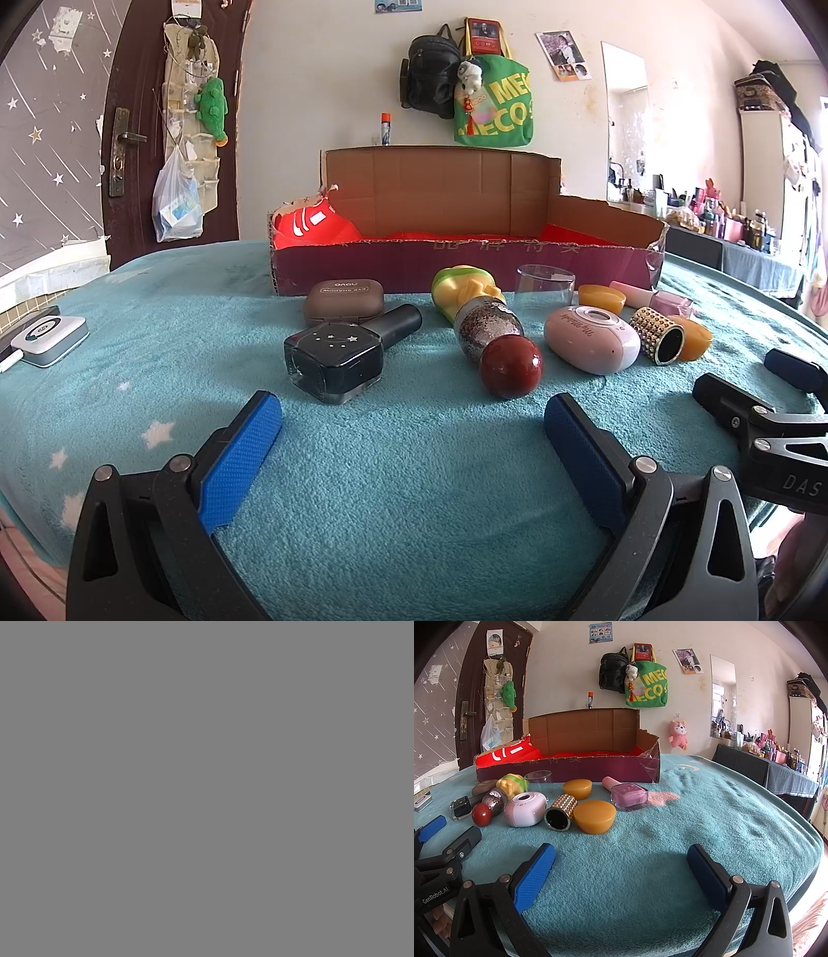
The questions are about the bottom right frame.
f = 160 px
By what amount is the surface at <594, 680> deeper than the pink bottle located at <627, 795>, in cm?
86.2
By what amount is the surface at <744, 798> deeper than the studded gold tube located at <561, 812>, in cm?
6.6
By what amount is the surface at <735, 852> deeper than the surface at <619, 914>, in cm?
3.5
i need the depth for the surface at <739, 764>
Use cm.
89.9
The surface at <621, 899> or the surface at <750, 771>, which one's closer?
surface at <621, 899>
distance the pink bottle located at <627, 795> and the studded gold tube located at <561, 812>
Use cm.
7.1
